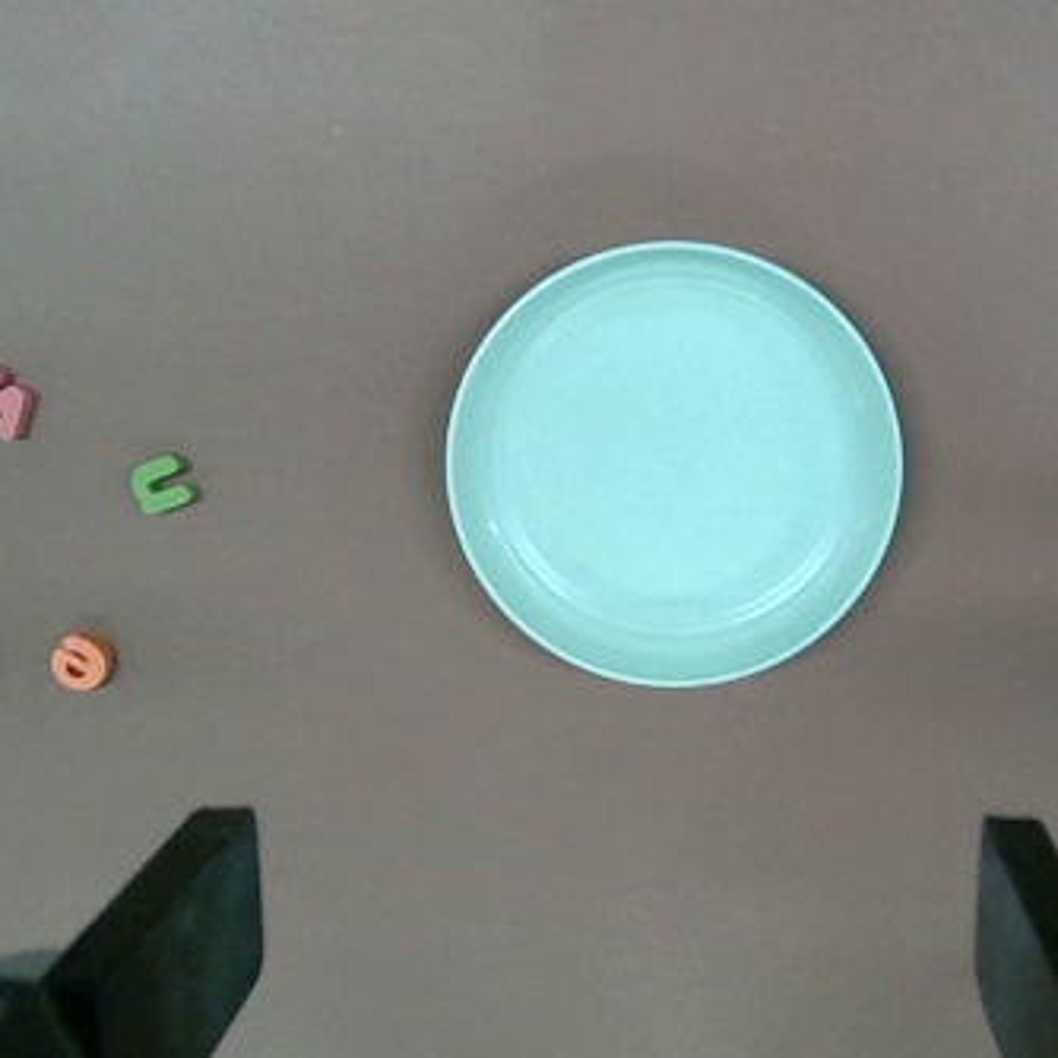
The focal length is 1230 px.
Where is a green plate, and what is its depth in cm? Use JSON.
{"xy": [676, 467], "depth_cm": 55.6}
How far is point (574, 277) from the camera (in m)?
0.525
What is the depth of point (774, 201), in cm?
54.0
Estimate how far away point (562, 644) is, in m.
0.554
